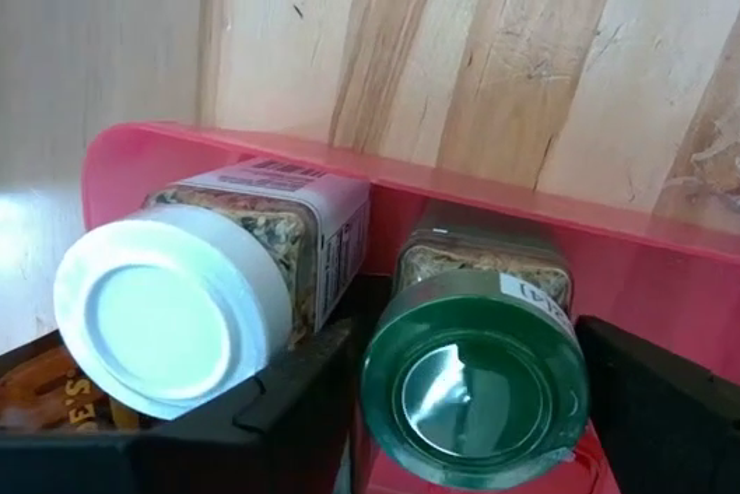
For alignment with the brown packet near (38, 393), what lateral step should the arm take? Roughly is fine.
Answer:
Left 10cm.
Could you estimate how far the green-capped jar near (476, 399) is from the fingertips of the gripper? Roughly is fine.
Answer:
3cm.
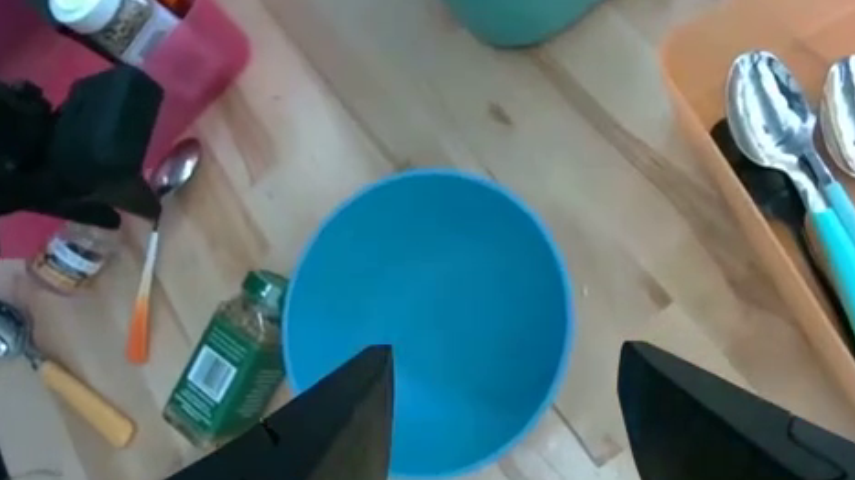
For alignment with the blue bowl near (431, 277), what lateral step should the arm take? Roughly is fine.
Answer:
Left 3cm.
